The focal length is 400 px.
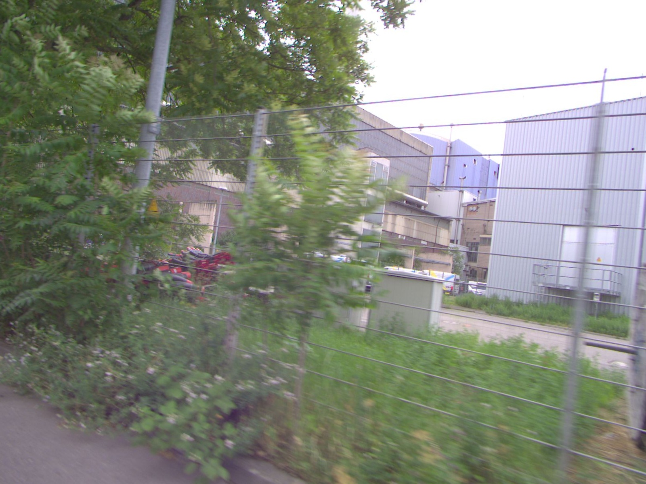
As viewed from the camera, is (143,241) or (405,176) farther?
(143,241)

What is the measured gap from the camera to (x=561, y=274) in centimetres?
2397

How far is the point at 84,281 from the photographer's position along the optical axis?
371 cm

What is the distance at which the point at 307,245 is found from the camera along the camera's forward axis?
2629 mm

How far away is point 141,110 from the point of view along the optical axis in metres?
4.16

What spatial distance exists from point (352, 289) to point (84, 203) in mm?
3617

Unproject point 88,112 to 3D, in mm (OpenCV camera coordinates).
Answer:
(-2305, -1225, 3915)

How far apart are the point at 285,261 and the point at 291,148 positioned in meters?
0.79

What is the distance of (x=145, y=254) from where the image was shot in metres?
4.07

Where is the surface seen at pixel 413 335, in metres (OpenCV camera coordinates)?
(1.52, 1.53, 6.70)

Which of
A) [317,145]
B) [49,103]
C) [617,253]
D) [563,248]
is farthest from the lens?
[563,248]

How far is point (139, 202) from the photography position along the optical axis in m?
3.84

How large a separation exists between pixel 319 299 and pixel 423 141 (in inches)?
50.6

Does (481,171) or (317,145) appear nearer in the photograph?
(481,171)

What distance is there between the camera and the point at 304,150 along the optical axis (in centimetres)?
263

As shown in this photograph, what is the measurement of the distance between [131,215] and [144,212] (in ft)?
0.52

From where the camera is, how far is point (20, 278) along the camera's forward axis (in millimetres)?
3845

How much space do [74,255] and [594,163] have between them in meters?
4.93

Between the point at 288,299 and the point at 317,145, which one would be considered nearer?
the point at 317,145

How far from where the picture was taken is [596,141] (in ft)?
7.47

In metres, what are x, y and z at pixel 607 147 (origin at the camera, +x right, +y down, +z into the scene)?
(1.53, -0.49, 2.18)

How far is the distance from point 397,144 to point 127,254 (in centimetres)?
341

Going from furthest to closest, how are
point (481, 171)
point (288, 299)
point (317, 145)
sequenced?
point (288, 299), point (317, 145), point (481, 171)
